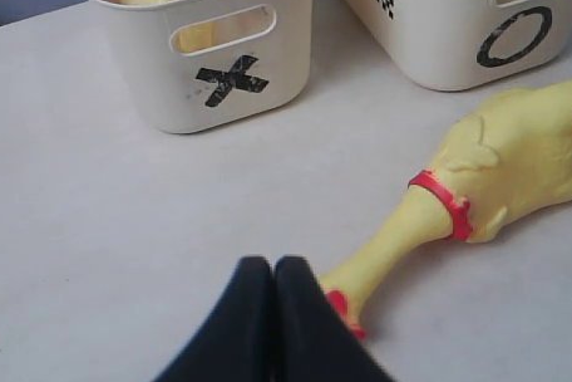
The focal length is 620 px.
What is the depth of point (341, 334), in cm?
8.7
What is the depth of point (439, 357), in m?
0.38
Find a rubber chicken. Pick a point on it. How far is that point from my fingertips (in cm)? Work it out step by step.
Where the fingertips would meet: at (276, 299), depth ≈ 12.0 cm
Rubber chicken: at (516, 157), depth ≈ 39.3 cm
Ahead = object depth - fingertip depth = 39.3 - 12.0 = 27.3 cm
Right of the fingertips ≈ 15.6 cm
Down from the fingertips ≈ -1.8 cm
Distance = √(ahead² + right² + down²) = √(27.3² + 15.6² + (-1.8)²) = 31.5 cm
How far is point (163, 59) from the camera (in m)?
0.45
